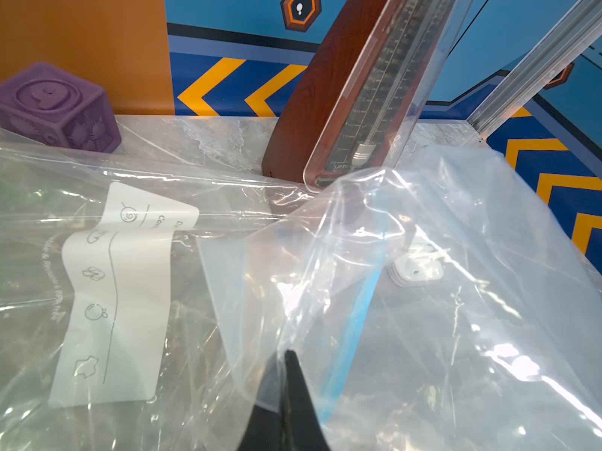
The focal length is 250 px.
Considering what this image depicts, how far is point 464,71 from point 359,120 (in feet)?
1.30

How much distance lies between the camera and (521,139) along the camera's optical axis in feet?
1.69

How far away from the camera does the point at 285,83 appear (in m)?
0.34

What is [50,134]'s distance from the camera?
17.0 cm

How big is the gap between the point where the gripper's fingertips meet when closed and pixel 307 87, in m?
0.18

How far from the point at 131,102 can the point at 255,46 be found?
0.510 feet

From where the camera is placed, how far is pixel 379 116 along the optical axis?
179 millimetres

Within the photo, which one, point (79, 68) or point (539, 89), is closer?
point (79, 68)

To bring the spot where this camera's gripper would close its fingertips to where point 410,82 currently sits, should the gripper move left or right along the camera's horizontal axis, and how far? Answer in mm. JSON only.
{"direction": "right", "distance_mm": 77}

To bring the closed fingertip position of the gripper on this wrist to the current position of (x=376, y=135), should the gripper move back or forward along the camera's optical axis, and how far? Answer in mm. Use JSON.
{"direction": "forward", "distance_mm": 95}

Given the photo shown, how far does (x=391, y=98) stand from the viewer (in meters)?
0.17

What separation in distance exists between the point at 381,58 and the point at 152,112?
0.901ft

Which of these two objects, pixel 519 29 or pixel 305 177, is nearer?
pixel 305 177

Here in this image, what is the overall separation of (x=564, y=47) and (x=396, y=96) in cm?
48.2

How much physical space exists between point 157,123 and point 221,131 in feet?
0.22

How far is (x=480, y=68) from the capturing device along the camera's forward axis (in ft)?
1.47

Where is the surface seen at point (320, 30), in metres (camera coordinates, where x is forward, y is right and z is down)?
(0.295, 0.022, -0.215)

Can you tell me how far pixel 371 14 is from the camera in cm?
13.8

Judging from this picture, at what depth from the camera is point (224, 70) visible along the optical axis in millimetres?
290

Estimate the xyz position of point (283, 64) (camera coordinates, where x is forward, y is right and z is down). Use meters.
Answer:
(0.311, -0.023, -0.189)

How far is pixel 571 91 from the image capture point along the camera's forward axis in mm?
446

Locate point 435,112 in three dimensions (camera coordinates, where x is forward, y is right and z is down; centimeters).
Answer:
(50.3, 25.8, -20.5)

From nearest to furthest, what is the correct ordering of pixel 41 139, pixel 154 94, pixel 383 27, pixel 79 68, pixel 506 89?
pixel 383 27, pixel 41 139, pixel 79 68, pixel 154 94, pixel 506 89

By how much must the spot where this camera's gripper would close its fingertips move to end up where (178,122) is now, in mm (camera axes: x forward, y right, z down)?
(181, -133, -159)

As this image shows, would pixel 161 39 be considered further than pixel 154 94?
No

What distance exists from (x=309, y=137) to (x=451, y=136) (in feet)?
1.26

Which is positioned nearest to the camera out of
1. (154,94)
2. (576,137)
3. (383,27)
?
(383,27)
